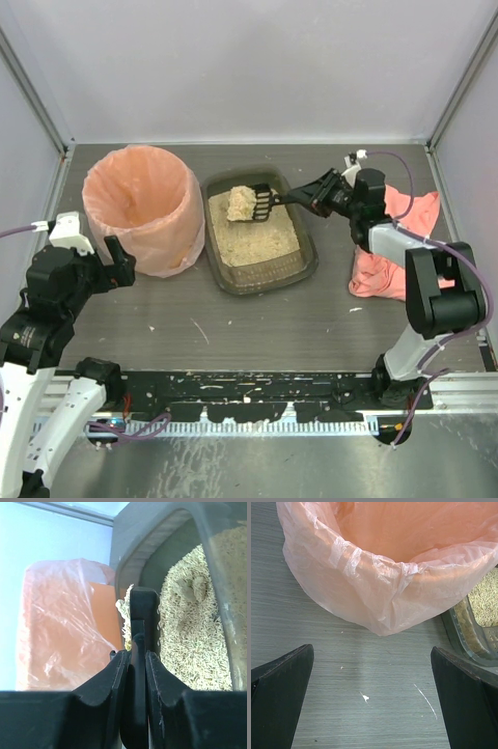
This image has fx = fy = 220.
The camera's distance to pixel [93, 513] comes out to 0.789 metres.
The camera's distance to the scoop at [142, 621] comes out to 0.168 metres.
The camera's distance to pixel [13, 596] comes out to 0.762 metres.
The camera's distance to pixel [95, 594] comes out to 0.364 metres.
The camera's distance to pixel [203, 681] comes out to 0.277 metres.
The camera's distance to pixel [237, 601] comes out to 0.147 metres.
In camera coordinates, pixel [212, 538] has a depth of 0.160 metres.
